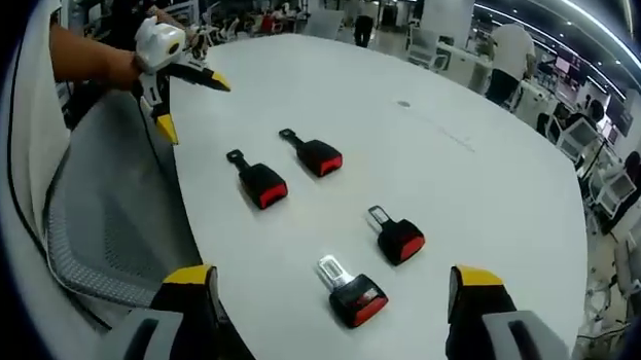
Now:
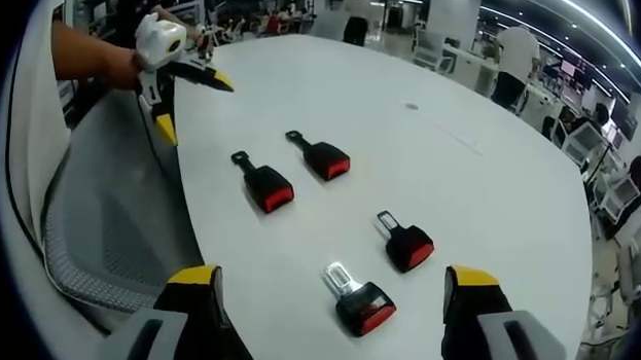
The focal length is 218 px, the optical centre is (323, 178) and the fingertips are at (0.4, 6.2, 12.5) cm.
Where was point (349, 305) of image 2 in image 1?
[342, 297]
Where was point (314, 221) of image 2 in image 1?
[307, 216]
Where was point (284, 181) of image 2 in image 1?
[278, 178]
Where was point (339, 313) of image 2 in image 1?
[332, 305]
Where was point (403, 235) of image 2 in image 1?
[395, 228]
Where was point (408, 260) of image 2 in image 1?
[400, 253]
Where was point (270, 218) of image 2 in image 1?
[264, 214]
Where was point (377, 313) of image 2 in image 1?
[369, 304]
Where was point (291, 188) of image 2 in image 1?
[285, 185]
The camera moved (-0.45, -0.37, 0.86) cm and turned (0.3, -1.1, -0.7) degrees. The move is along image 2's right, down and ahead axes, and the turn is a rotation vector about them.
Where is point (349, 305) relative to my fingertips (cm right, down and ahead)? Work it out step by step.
Match in image 1: (342, 297)
Lens distortion: too large to triangulate
Depth by eye ≈ 19.4 cm
Right of the camera ≈ 2.7 cm
Down from the camera ≈ 12.9 cm
Offset = (right, down, depth) - fingertips = (2.7, 12.9, 19.4) - (0.4, 6.2, 12.5) = (2.3, 6.7, 6.9) cm
Between the fingers? no
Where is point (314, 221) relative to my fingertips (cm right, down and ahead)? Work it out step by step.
Match in image 1: (307, 216)
Lens distortion: small
With the camera's turn undone = (307, 216) rotated by (-0.3, 1.1, 0.7) degrees = (311, 217)
Parallax in y = 217 - 221 = -4 px, too small to triangulate
Depth by eye ≈ 29.8 cm
Right of the camera = (x - centre x) × depth / focal length = (314 - 323) × 29.8 / 218 = -1.2 cm
Down from the camera = (y - centre y) × depth / focal length = (221 - 178) × 29.8 / 218 = 5.9 cm
Offset = (right, down, depth) - fingertips = (-1.2, 5.9, 29.8) - (0.4, 6.2, 12.5) = (-1.6, -0.3, 17.3) cm
Between the fingers? no
